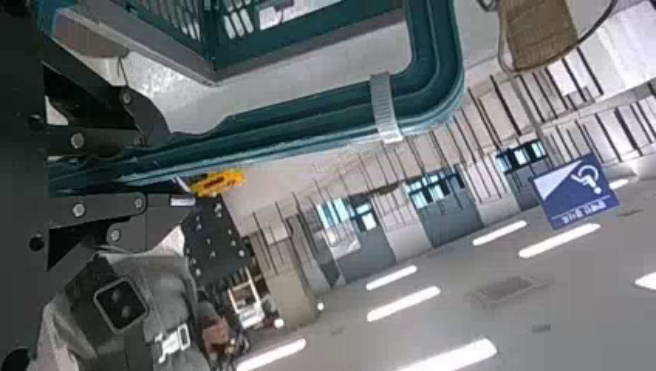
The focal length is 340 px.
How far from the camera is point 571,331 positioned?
2832mm

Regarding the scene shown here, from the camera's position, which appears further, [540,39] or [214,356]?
[540,39]

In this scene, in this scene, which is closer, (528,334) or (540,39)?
(540,39)

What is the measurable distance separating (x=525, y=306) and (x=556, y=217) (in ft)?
3.37

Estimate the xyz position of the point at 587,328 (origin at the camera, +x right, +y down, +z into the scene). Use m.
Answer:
(2.133, 1.159, 2.765)

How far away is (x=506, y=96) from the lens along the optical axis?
464.9cm

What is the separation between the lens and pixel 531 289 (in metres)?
3.96

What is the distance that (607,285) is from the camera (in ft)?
10.82

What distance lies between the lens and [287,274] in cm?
683.3

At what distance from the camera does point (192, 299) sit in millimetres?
1128

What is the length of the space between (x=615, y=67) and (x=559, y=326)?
333.9cm

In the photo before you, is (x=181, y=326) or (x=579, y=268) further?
(x=579, y=268)

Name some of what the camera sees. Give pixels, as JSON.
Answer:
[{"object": "handle", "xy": [310, 129]}]

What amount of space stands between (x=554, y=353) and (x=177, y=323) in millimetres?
2912

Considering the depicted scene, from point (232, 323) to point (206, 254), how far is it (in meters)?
3.08

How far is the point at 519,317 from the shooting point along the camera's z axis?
344.7 centimetres

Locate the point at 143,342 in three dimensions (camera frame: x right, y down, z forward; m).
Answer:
(-0.536, 0.440, 0.955)

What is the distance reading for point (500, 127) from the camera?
478.0cm
